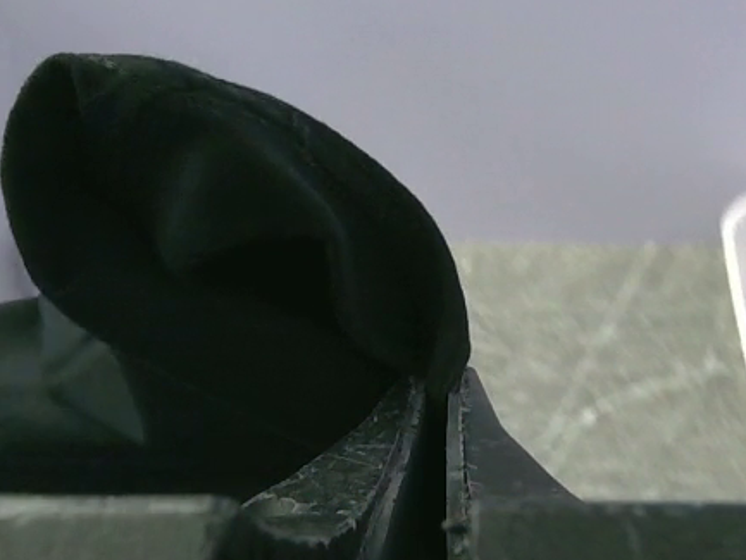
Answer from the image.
Prompt: Where is the black cloth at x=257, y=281 left-right relative to the gripper fingers, and how far? Roughly is fine. Reply in plain English.
Response: 40 mm left to line up with the black cloth.

Prompt: What is the forward (approach-axis) distance from the jaw tips to the black cloth? Roughly is fine. Reply in plain English.
Response: About 15 mm, forward only.

